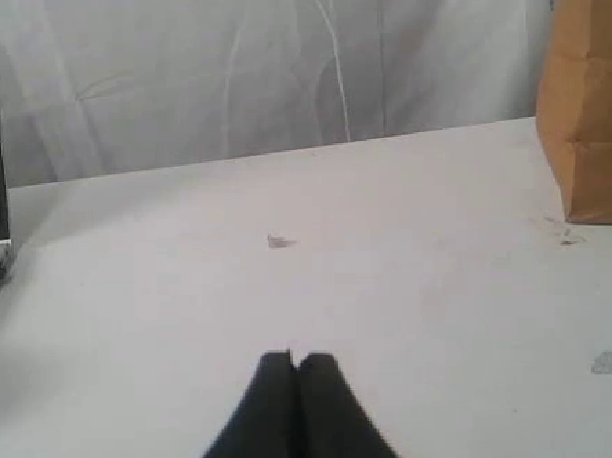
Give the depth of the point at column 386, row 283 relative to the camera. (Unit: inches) 20.8 inches from the camera.
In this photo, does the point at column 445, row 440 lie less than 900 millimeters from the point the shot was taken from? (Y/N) Y.
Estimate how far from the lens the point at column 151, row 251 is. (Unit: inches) Roughly 23.9 inches.
